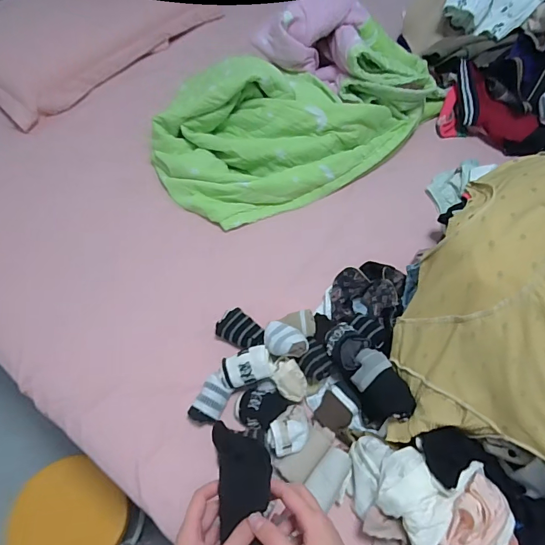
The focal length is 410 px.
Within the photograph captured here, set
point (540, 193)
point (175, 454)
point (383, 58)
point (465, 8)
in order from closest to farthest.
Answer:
1. point (540, 193)
2. point (175, 454)
3. point (383, 58)
4. point (465, 8)

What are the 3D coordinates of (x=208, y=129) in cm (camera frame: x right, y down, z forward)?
(-15.8, -35.3, 102.2)

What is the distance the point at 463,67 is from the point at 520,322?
84.4 centimetres

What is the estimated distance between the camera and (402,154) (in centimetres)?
105.7

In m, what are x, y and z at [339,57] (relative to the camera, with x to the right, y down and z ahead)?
(0.162, -0.518, 0.989)

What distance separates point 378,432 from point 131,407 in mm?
444

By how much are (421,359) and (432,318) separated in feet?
0.231

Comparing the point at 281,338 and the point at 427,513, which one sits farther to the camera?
the point at 281,338

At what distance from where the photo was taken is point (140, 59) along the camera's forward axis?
1.220 metres

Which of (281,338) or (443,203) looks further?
(443,203)

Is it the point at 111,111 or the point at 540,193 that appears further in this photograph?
the point at 111,111

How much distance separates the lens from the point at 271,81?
95.6 centimetres

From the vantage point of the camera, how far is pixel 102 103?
1.107m

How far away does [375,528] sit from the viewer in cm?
60.9

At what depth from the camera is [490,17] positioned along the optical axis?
3.621 feet

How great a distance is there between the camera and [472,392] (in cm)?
60.5

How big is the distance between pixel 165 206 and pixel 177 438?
499mm

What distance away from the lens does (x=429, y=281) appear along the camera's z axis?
668 mm

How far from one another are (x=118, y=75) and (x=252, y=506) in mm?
1186

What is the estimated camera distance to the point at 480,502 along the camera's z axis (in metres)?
0.567

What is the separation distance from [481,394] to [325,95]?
0.754 meters

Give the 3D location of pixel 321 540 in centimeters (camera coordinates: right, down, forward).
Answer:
(4.3, 23.8, 36.4)

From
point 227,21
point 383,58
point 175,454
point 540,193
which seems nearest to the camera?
point 540,193
